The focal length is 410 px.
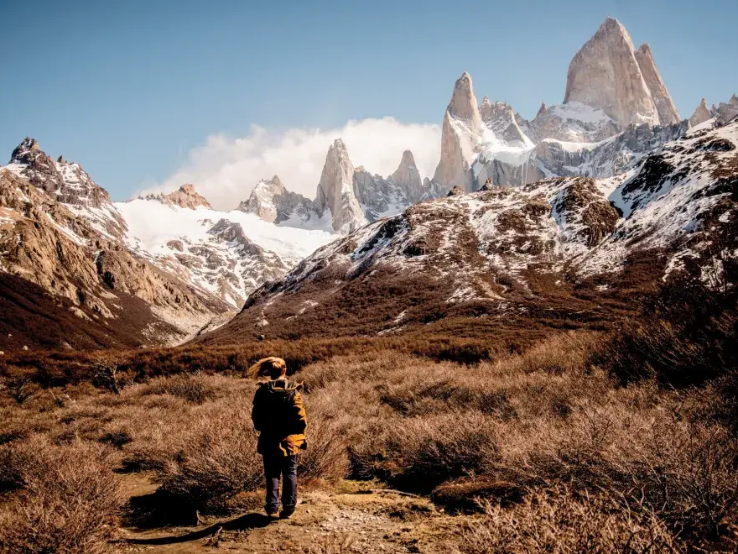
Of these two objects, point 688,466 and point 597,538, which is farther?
point 688,466

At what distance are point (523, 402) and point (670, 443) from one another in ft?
14.1

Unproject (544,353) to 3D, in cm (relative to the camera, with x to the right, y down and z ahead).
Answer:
(545, 239, 1283)

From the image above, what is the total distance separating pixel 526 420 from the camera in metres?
6.74

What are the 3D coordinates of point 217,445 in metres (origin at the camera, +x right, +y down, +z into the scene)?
(-2.26, 2.51, 6.15)

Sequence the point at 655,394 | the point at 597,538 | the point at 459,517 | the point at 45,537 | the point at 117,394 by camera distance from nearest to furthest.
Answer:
1. the point at 597,538
2. the point at 45,537
3. the point at 459,517
4. the point at 655,394
5. the point at 117,394

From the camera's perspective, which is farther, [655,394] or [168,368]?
[168,368]

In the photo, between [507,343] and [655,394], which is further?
[507,343]

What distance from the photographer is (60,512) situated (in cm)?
427

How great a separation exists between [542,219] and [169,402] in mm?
76622

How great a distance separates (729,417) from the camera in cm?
522

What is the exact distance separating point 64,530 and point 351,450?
447 centimetres

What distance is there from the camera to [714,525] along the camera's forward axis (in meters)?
3.11

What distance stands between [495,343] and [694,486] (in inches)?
718

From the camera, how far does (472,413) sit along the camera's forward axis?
24.2ft

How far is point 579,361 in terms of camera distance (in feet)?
36.4

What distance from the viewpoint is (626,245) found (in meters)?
59.7

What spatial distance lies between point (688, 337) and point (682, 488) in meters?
7.00

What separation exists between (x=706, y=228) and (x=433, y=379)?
180 feet

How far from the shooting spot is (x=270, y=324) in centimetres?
6899

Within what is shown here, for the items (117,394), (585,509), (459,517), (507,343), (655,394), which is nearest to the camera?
(585,509)

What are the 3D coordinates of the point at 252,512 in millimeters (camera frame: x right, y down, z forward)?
(-1521, 3085, 5403)

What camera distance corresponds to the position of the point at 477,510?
4879 millimetres
